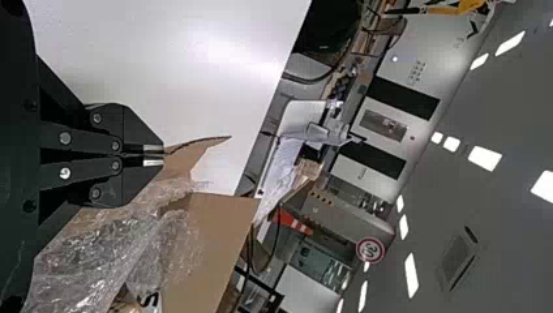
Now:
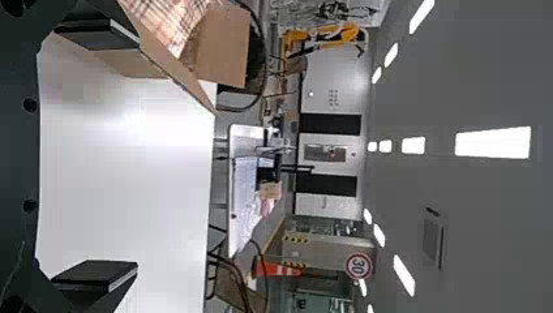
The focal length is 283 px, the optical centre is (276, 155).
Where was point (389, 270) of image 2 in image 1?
[398, 263]
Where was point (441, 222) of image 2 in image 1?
[475, 250]
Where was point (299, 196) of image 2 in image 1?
[340, 157]
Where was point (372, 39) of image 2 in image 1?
[494, 19]
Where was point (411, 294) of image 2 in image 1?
[410, 295]
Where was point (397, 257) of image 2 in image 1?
[411, 256]
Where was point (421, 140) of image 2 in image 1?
[497, 157]
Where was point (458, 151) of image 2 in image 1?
[535, 189]
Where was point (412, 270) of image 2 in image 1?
[421, 276]
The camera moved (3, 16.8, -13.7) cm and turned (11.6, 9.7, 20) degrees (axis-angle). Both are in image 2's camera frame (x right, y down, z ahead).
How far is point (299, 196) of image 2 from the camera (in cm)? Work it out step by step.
Match in image 1: (340, 157)
Lens distortion: small
Corrected for the turn = (340, 157) rotated by (-11.6, -9.7, -20) degrees = (299, 200)
Shift in y = 200 - 196 = 4 px, too small to triangulate
Depth ≈ 1021.4 cm
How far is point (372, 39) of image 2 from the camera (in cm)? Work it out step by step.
Match in image 1: (494, 19)
Lens distortion: small
Corrected for the turn = (494, 19) rotated by (-11.6, -9.7, -20) degrees = (374, 45)
Shift in y = 45 - 39 = 6 px, too small to triangulate
Depth ≈ 964.5 cm
